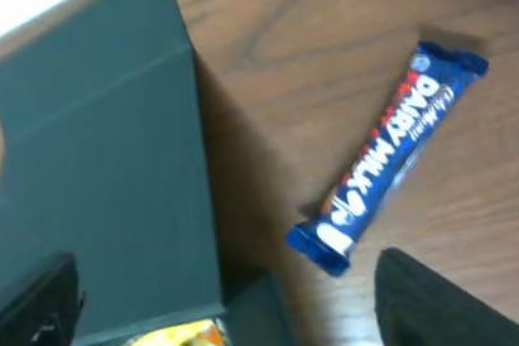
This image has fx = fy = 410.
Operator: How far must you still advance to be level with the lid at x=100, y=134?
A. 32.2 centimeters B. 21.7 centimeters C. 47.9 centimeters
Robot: B.
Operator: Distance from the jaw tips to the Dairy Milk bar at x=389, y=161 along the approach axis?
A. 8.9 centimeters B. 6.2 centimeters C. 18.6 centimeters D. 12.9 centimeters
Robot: D.
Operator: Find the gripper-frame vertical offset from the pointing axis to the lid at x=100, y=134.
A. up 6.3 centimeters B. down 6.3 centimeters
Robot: B.
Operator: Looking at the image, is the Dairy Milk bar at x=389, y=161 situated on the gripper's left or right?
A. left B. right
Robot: B.
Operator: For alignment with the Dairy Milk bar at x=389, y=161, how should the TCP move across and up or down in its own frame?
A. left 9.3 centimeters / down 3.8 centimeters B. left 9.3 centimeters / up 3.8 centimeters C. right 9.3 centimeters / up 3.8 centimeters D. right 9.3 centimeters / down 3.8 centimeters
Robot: D.
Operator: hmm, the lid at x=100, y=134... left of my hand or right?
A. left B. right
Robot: A.
